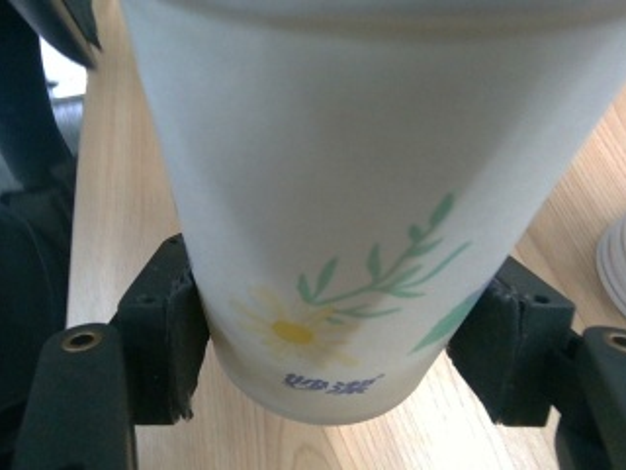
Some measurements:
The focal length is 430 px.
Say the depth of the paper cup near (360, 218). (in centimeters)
~4.9 centimeters.
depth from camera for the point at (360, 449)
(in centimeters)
~16.9 centimeters.
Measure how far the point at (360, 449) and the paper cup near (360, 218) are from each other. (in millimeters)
~148 millimeters.
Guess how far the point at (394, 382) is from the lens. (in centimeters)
~8.2 centimeters.
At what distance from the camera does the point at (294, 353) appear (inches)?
~2.8 inches.
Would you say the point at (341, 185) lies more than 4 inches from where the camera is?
No.
